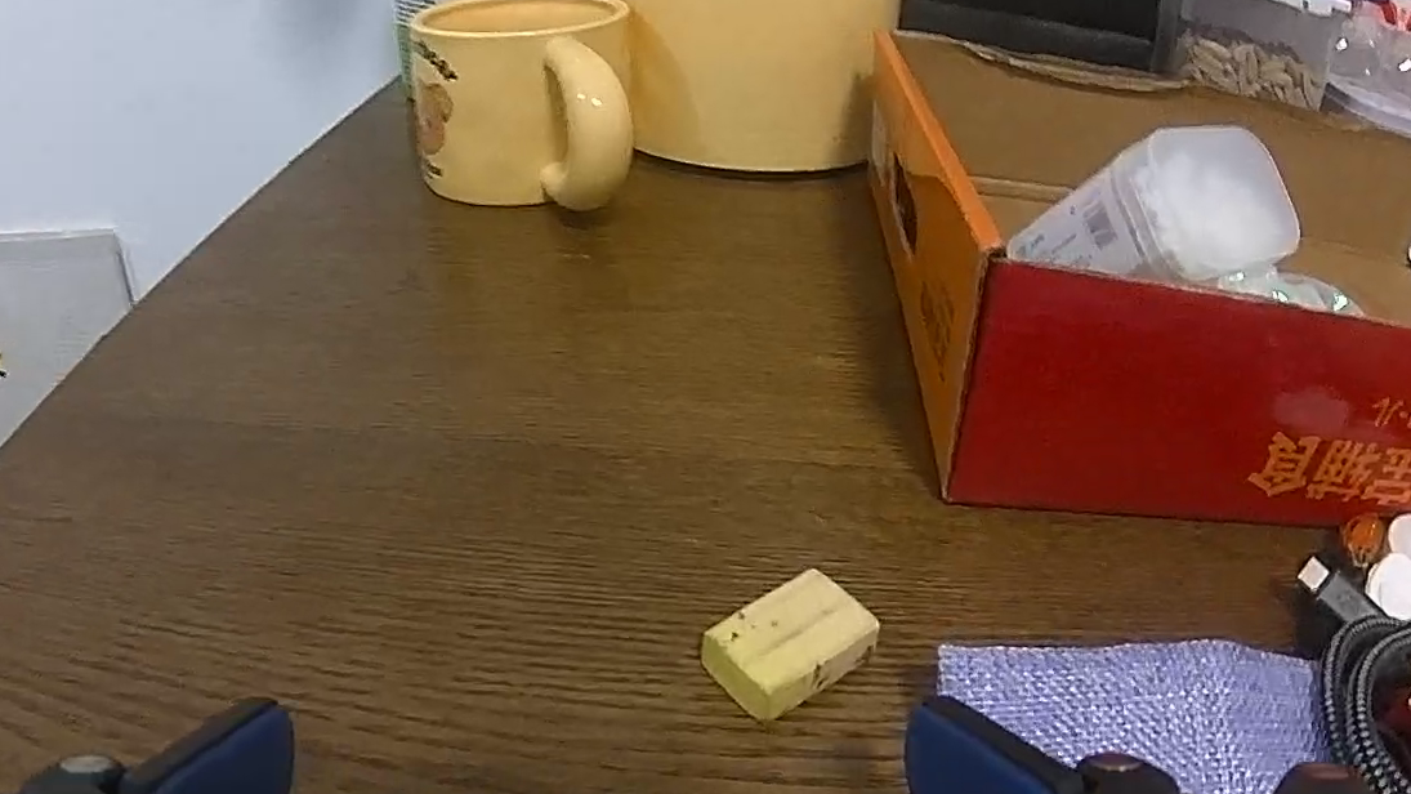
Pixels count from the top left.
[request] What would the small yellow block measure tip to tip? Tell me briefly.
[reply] Maybe 3 cm.
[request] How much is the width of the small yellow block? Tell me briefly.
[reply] 2 cm, roughly.
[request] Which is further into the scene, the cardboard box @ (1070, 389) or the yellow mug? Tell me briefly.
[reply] Probably the yellow mug.
